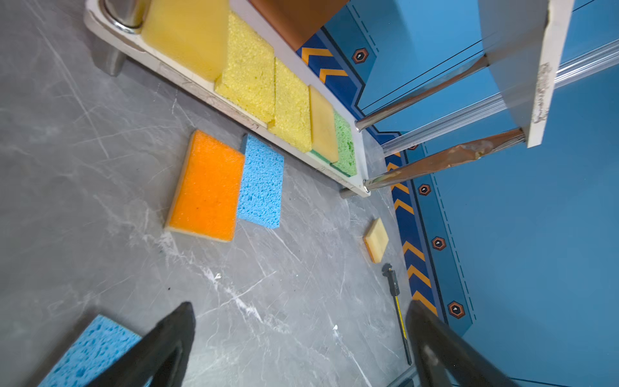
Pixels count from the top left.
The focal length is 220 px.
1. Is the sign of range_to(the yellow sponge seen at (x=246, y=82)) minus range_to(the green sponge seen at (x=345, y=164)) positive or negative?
Negative
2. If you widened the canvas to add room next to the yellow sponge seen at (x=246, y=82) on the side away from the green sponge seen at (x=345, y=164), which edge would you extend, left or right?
Left
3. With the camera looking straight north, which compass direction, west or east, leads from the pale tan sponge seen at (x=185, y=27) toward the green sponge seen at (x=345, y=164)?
East
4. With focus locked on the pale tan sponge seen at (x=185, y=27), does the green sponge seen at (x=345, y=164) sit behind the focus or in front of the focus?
Behind the focus
